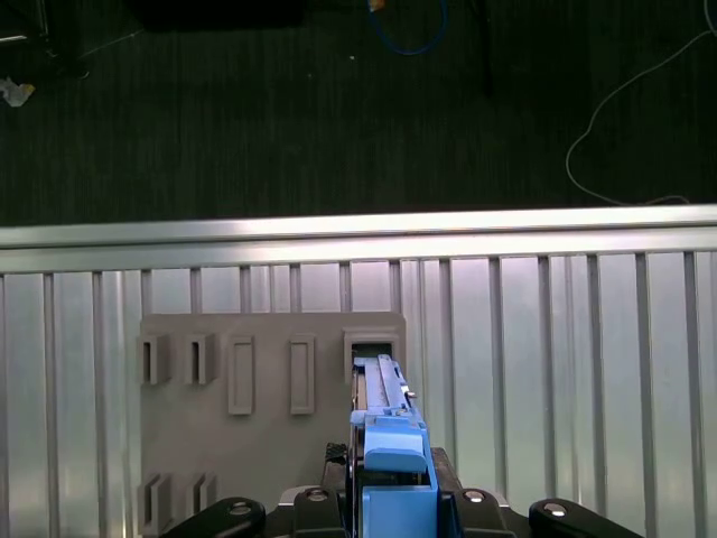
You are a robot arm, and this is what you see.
estimated depth of the spot at (691, 185): 1.206 m
the spot at (464, 46) z distance from camera: 1.190 m
farther of the spot at (305, 133) and the spot at (504, 378): the spot at (305, 133)
the spot at (121, 492) z-depth: 0.350 m
the spot at (72, 428) z distance from camera: 0.350 m
the spot at (550, 334) depth estimate: 0.355 m
